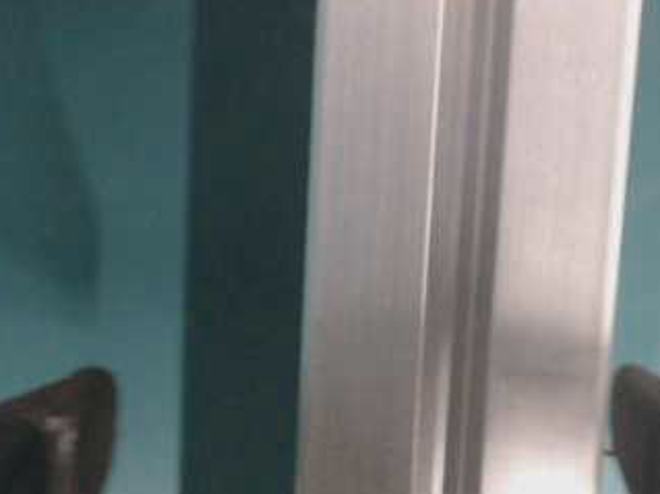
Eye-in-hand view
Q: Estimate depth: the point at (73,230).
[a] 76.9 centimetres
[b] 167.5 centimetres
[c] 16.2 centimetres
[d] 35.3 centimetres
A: c
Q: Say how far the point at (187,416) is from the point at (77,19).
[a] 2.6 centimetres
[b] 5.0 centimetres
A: b
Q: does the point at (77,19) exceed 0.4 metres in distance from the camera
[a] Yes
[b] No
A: b
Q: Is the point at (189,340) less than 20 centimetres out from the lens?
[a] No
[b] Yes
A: b
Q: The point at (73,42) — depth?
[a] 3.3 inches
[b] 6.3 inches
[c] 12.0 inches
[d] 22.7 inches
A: b
